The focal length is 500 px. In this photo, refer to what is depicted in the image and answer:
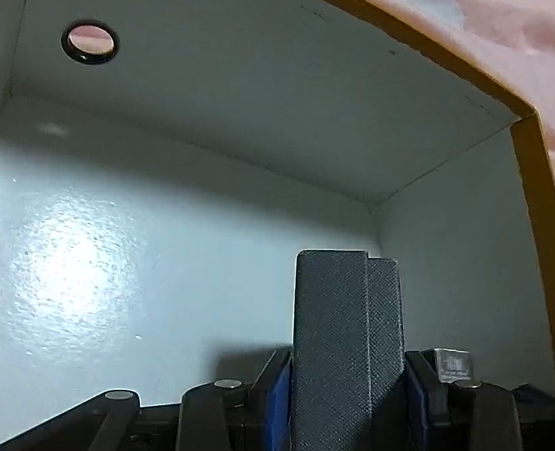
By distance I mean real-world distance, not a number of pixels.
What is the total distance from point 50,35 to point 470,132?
188mm

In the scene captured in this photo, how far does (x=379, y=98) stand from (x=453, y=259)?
0.08 m

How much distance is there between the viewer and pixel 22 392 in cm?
16.2

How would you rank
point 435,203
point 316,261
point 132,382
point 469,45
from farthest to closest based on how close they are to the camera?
point 469,45, point 435,203, point 132,382, point 316,261

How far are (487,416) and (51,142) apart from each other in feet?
0.65

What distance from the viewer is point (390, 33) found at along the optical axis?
0.563ft

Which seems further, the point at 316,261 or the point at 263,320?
the point at 263,320

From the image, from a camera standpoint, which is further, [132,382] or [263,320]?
[263,320]

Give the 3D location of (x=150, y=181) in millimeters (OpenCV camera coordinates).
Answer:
(-57, -20, 220)

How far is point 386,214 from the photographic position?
27.9 centimetres

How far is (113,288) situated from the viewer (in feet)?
0.64

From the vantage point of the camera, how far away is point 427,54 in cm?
17.9

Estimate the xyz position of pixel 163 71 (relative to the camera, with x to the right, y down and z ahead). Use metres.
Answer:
(-0.047, -0.062, 0.194)

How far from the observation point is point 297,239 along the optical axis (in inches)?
9.78

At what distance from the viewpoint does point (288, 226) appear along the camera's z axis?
249mm

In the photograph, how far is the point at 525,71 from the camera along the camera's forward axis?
0.42m
